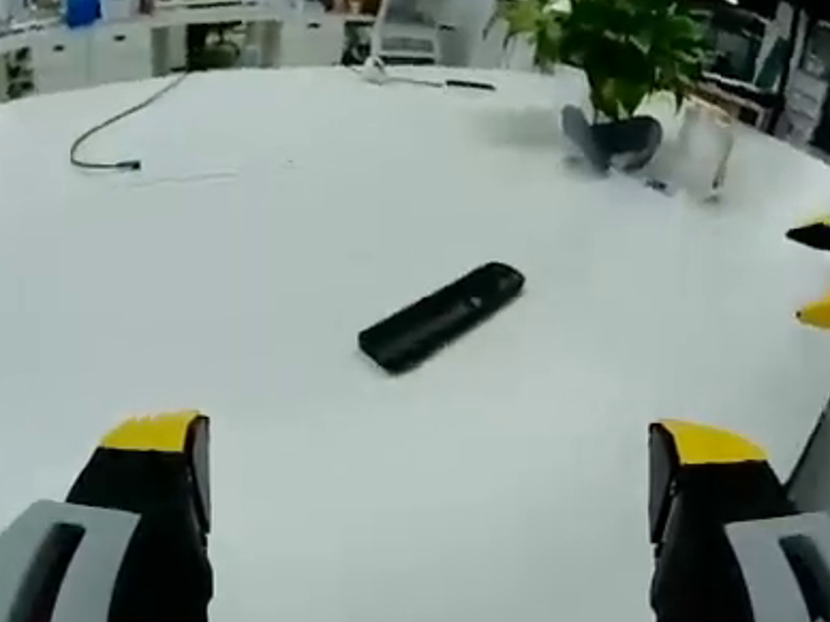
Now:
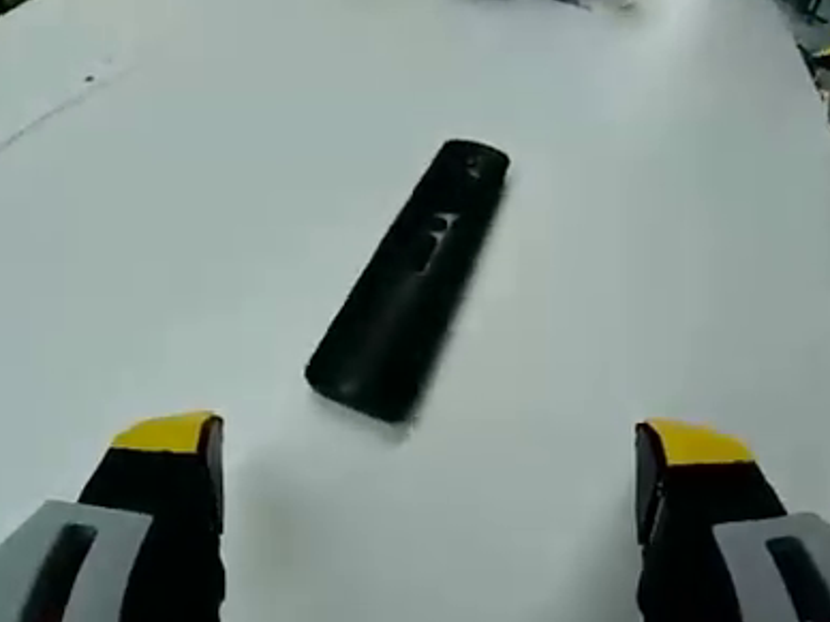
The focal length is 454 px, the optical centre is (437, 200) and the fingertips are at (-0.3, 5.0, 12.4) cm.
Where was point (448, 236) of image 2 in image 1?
[469, 310]
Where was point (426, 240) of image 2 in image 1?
[452, 306]
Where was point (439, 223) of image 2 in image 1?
[469, 302]
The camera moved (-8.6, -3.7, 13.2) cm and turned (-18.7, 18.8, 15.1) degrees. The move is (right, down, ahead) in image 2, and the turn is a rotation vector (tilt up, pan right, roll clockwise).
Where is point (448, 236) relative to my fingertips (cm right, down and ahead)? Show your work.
Match in image 1: (469, 310)
Lens distortion: small
With the camera's turn undone = (469, 310) rotated by (18.7, -18.8, -15.1) degrees = (327, 169)
Parallax in x = 327 - 448 = -121 px
Pixels from centre = 327 - 437 = -110 px
Depth = (focal length * move right - pixels from centre * move ahead) / parallax = (454 * (-8.6) - (-110) * 13.2) / (-121) = (-3904.4 - (-1452)) / (-121) = -2452.4 / (-121) = 20.3 cm
Right of the camera = (x - centre x) * depth / focal length = (448 - 437) * 20.3 / 454 = 0.5 cm
Down from the camera = (y - centre y) * depth / focal length = (236 - 200) * 20.3 / 454 = 1.6 cm
From the fingertips = (right, down, depth) - fingertips = (0.5, 1.6, 20.3) - (-0.3, 5.0, 12.4) = (0.8, -3.4, 7.9) cm
Is that point where the fingertips would close? no
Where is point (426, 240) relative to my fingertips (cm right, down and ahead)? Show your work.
Match in image 1: (452, 306)
Lens distortion: small
With the camera's turn undone = (452, 306) rotated by (18.7, -18.8, -15.1) degrees = (309, 170)
Parallax in x = 309 - 426 = -117 px
Pixels from centre = 309 - 437 = -128 px
Depth = (focal length * move right - pixels from centre * move ahead) / parallax = (454 * (-8.6) - (-128) * 13.2) / (-117) = (-3904.4 - (-1689.6)) / (-117) = -2214.8 / (-117) = 18.9 cm
Right of the camera = (x - centre x) * depth / focal length = (426 - 437) * 18.9 / 454 = -0.5 cm
Down from the camera = (y - centre y) * depth / focal length = (240 - 200) * 18.9 / 454 = 1.7 cm
From the fingertips = (right, down, depth) - fingertips = (-0.5, 1.7, 18.9) - (-0.3, 5.0, 12.4) = (-0.2, -3.3, 6.5) cm
Is that point where the fingertips would close? no
